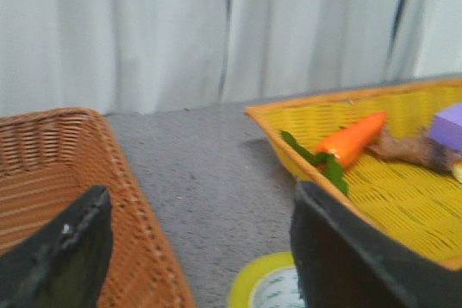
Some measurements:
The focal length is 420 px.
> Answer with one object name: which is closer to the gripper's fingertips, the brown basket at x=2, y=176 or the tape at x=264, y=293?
tape
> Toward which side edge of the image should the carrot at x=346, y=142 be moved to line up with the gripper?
left
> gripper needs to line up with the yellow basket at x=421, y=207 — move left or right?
right
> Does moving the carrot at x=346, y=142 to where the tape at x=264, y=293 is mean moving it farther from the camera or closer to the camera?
closer
